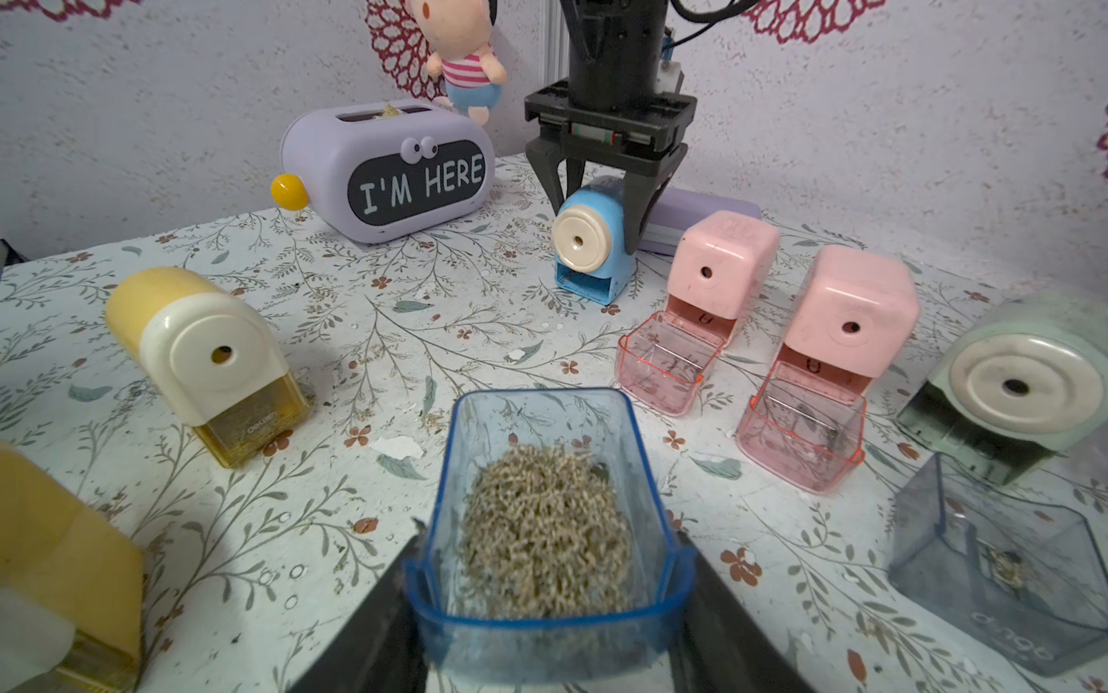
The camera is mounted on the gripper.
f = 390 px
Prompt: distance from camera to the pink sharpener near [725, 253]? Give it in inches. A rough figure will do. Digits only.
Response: 10

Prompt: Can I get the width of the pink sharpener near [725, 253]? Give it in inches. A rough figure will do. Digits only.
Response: 2

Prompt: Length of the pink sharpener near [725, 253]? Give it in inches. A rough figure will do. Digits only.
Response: 6

